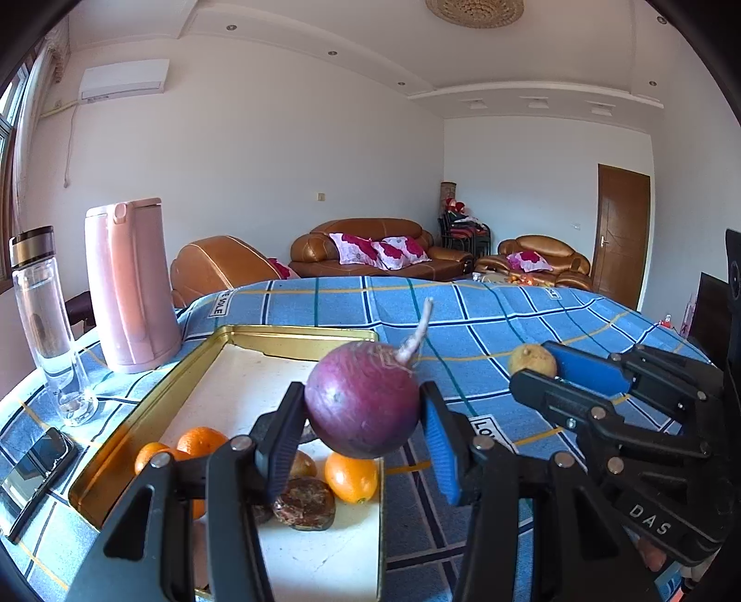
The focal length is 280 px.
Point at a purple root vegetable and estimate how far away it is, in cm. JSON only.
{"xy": [361, 393], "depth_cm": 9.4}
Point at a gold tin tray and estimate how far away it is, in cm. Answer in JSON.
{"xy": [281, 339], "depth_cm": 33.0}
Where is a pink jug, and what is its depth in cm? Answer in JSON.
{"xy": [124, 239], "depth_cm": 20.7}
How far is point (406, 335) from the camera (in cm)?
39.1
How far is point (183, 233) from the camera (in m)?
1.923
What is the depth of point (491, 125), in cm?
338.2
